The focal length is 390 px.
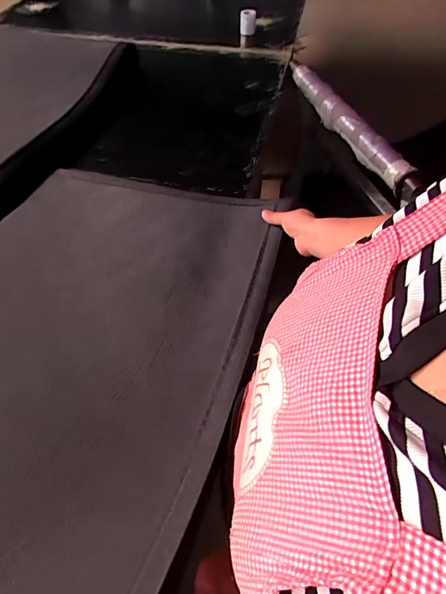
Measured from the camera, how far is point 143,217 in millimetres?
797

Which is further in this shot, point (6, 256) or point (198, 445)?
point (6, 256)

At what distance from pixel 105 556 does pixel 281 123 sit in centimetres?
136.4

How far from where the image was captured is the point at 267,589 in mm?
236

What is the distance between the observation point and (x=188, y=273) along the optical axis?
681 mm

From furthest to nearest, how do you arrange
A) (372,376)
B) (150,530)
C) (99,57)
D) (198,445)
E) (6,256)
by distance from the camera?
1. (99,57)
2. (6,256)
3. (198,445)
4. (150,530)
5. (372,376)

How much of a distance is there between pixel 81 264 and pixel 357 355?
56.1 cm

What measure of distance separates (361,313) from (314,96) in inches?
42.52

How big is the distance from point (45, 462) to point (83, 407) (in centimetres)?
7.8

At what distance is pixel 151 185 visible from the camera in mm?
883

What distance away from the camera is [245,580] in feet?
0.87

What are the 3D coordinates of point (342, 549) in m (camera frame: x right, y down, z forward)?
(0.065, 0.138, 0.214)

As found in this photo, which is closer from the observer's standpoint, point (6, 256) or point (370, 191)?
point (6, 256)

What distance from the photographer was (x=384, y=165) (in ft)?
3.08

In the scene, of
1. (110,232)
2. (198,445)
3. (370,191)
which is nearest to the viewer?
(198,445)

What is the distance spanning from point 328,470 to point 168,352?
36.5 cm

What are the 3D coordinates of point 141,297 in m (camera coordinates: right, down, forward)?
(-0.136, 0.001, 0.653)

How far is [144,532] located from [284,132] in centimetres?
136.6

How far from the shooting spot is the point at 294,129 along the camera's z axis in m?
1.43

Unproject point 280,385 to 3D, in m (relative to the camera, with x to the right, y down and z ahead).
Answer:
(0.047, 0.072, 0.319)

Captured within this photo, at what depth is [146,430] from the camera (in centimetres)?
49.5

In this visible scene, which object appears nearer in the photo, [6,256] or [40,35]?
[6,256]

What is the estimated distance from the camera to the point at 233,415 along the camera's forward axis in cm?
49.1
